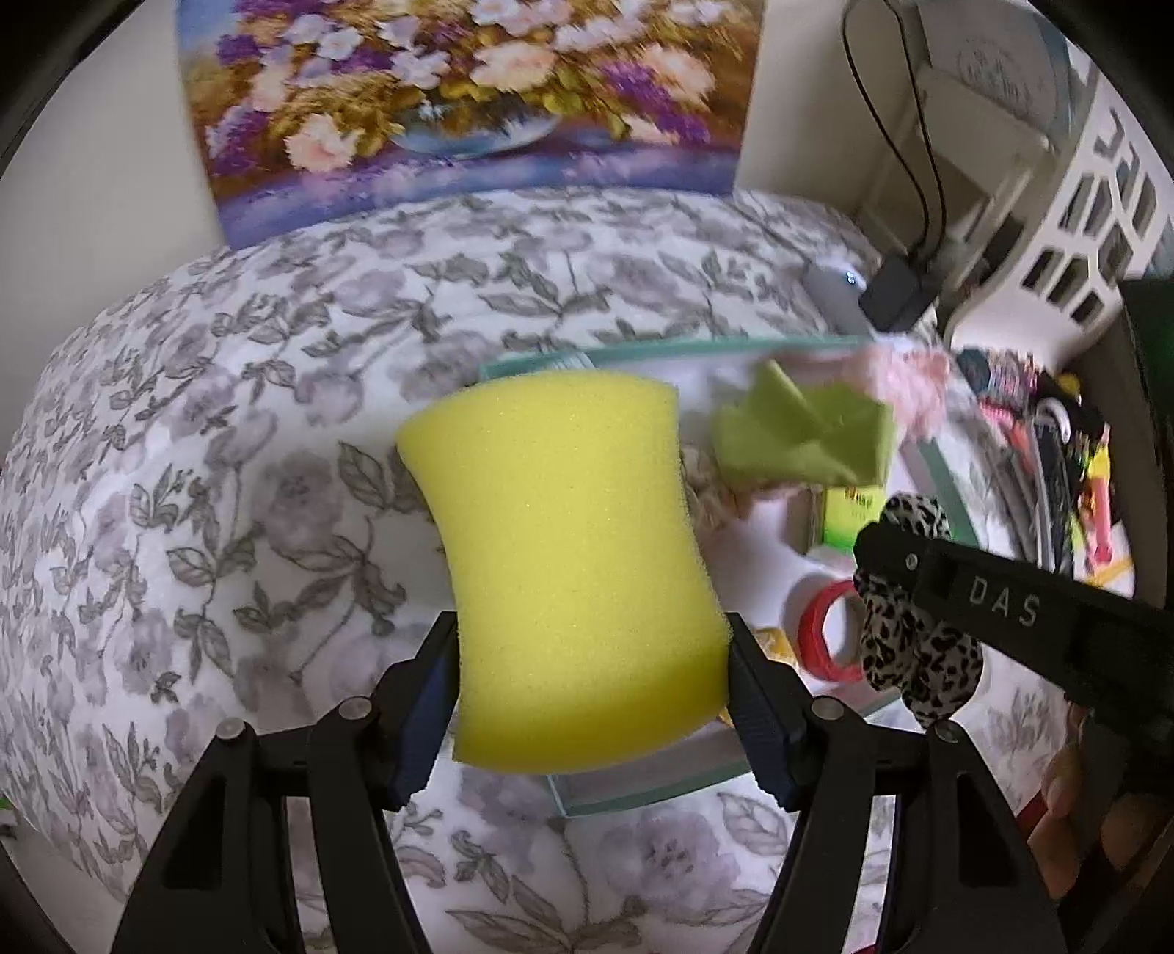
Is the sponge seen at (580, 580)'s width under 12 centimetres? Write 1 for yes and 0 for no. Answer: 1
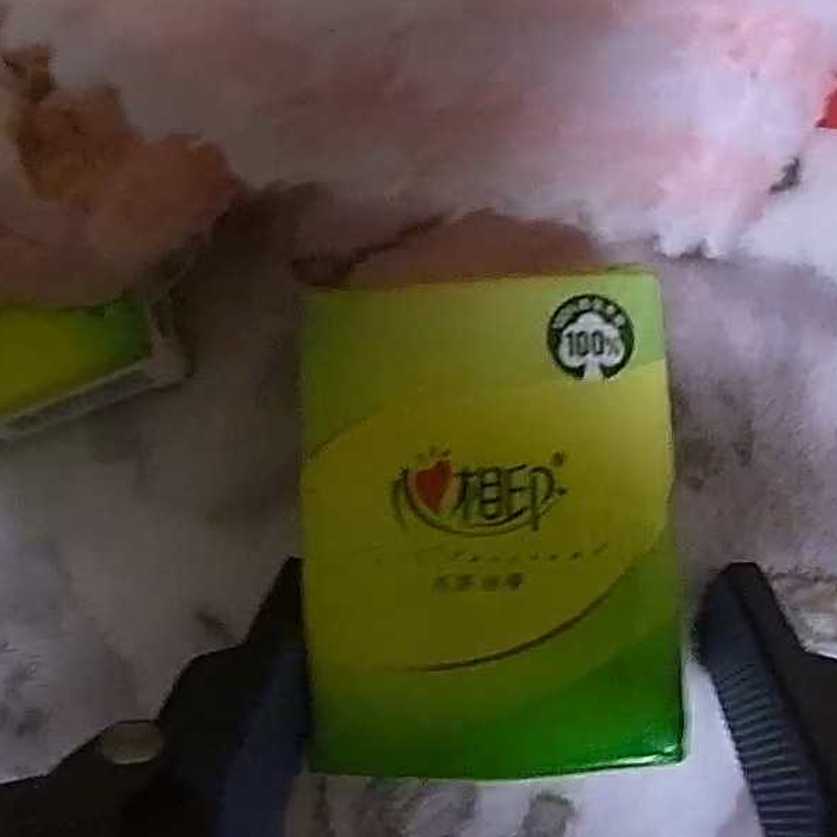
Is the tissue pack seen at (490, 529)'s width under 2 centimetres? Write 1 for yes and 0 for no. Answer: 0
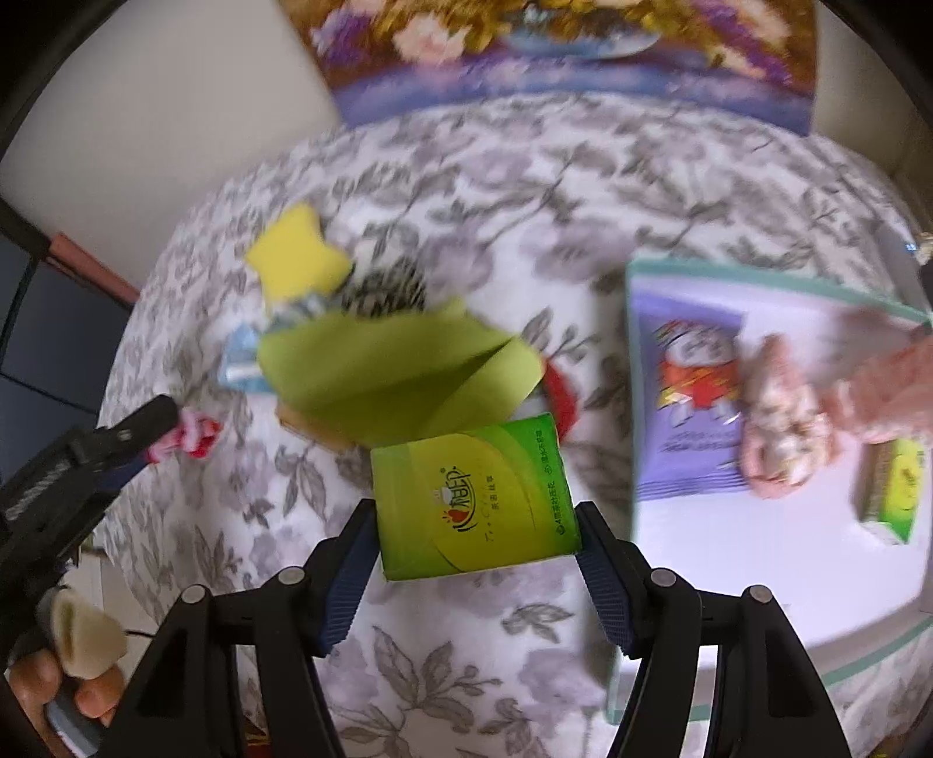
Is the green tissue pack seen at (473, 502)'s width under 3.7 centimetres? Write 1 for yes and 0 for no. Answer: 0
